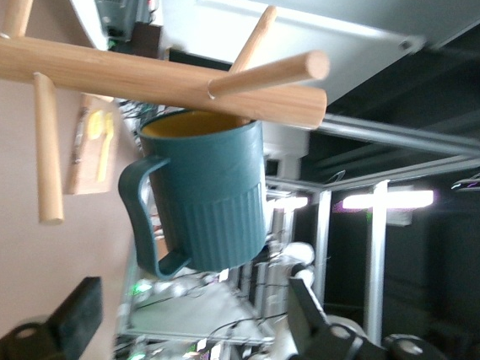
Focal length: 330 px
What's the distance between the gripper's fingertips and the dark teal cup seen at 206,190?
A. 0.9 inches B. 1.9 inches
B
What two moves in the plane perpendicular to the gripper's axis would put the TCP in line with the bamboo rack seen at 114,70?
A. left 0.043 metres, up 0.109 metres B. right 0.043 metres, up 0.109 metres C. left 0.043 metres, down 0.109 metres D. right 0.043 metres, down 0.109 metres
A
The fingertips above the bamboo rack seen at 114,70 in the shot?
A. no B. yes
A
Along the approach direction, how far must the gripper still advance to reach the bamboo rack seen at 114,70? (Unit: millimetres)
16 millimetres.
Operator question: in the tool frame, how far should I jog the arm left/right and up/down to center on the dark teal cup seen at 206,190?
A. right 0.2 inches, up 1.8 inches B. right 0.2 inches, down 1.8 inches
A
